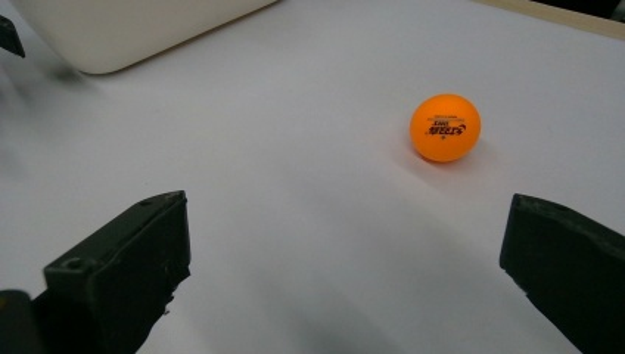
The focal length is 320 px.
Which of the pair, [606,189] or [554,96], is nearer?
[606,189]

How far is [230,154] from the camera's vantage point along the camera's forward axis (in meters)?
0.21

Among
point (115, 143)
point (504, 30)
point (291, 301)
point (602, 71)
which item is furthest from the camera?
point (504, 30)

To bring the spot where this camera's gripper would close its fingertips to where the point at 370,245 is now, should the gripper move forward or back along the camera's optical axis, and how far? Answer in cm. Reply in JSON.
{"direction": "forward", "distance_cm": 5.4}

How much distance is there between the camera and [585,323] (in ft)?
0.23

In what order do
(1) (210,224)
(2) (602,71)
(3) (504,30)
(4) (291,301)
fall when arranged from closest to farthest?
(4) (291,301)
(1) (210,224)
(2) (602,71)
(3) (504,30)

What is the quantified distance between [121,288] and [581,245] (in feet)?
0.31

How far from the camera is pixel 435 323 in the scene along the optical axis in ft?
0.46

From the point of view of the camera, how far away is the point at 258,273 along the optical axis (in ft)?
0.53

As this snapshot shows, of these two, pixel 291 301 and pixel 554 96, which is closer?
pixel 291 301

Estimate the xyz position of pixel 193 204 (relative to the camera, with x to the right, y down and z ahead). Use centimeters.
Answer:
(-7.0, 1.6, 19.0)

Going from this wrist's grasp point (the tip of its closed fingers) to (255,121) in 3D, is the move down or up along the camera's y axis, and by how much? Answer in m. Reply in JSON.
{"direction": "up", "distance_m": 0.047}

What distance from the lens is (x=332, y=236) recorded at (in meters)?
0.17

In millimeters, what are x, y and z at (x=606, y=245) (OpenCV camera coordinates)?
(59, 14, 64)

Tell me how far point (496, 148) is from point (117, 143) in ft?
0.85

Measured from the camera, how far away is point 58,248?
0.18 metres

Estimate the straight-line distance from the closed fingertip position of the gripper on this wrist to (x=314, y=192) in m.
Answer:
0.08

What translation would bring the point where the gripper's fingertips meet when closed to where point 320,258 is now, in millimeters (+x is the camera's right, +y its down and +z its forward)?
(-4, 35, 51)

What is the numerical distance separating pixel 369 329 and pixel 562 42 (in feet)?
1.02

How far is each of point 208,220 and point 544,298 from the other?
0.16 m

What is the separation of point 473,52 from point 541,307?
25.9cm

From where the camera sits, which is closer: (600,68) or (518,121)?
(518,121)

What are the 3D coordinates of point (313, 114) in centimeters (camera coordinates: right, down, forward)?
(0.1, -4.6, 23.7)

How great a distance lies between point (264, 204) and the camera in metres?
0.19

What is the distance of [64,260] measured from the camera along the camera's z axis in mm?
57

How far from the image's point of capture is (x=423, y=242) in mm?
166

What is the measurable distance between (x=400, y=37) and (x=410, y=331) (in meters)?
0.26
